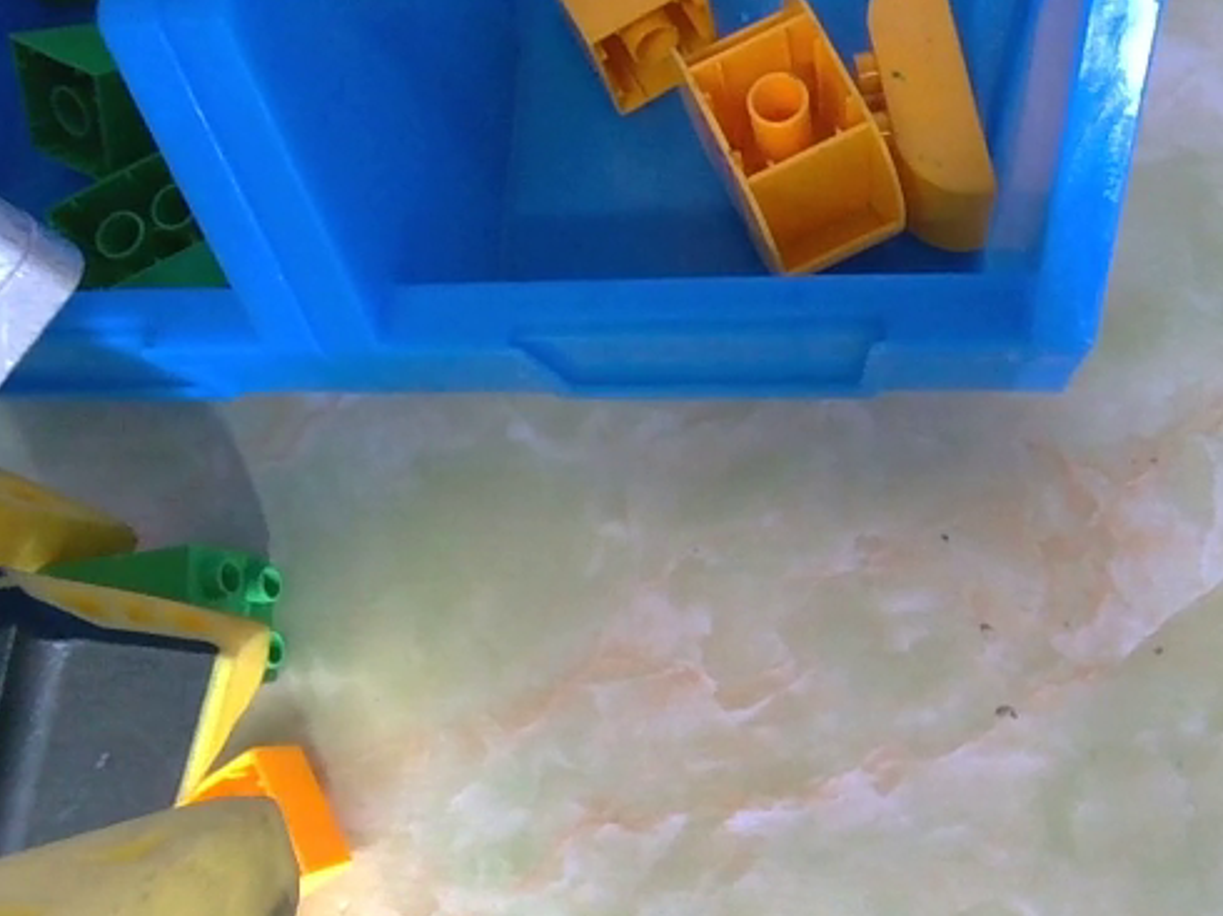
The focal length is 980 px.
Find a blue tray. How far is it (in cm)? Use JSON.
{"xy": [430, 203], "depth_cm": 21.5}
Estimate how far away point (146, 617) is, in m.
0.184
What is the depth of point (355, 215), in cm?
18.5
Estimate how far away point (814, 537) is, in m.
0.234
